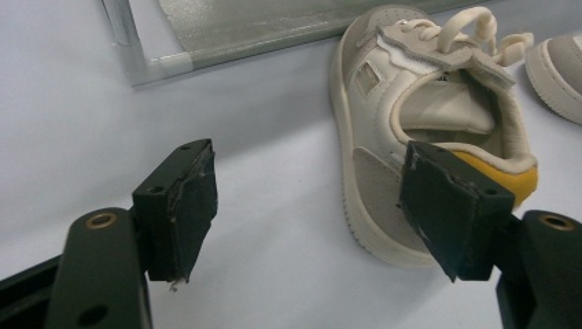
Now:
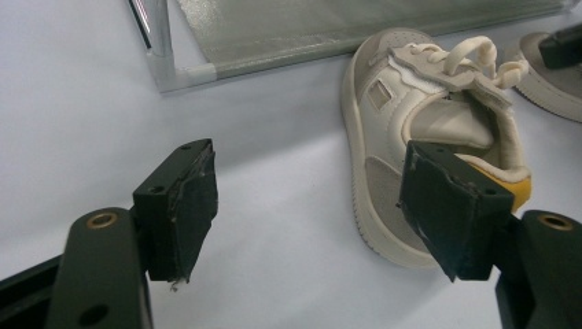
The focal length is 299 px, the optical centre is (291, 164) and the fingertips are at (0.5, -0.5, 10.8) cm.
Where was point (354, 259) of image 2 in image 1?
[346, 259]
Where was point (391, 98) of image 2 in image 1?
[380, 81]
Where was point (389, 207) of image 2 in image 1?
[378, 203]
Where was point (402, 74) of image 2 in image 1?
[392, 55]
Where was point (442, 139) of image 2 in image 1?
[438, 125]
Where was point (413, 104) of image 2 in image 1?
[403, 88]
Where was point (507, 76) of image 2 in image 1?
[509, 50]
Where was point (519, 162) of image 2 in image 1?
[524, 148]
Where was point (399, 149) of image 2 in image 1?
[387, 139]
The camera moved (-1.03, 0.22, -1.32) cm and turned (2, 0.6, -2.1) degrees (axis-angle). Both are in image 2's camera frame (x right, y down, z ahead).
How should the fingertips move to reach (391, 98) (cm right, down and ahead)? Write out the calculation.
Match in image 1: (380, 81)
Lens distortion: small, but the point shifts too little to triangulate reliably
Depth by eye: about 14.8 cm
Right of the camera = (x - centre x) * depth / focal length = (391 - 291) * 14.8 / 299 = 4.9 cm
Down from the camera = (y - centre y) * depth / focal length = (98 - 164) * 14.8 / 299 = -3.3 cm
From the fingertips = (right, down, depth) - fingertips = (4.9, -3.3, 14.8) - (0.5, -0.5, 10.8) = (4.4, -2.8, 4.0) cm
Would the fingertips close on that exact spot? no
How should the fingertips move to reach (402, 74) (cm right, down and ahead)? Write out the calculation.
Match in image 1: (392, 55)
Lens distortion: small
Without the rotation = (392, 55) rotated by (-2, -0.6, 2.1) degrees = (391, 71)
Disparity in x = 391 - 402 = -11 px
Pixels from centre = 391 - 291 = 100 px
Depth = (focal length * move right - pixels from centre * move ahead) / disparity = (299 * (-1.03) - 100 * (-1.32)) / (-11) = (-307.97 - (-132)) / (-11) = -175.97 / (-11) = 16.0 cm
Right of the camera = (x - centre x) * depth / focal length = (402 - 291) * 16.0 / 299 = 5.9 cm
Down from the camera = (y - centre y) * depth / focal length = (74 - 164) * 16.0 / 299 = -4.8 cm
From the fingertips = (right, down, depth) - fingertips = (5.9, -4.8, 16.0) - (0.5, -0.5, 10.8) = (5.4, -4.3, 5.2) cm
Would the fingertips close on that exact spot? no
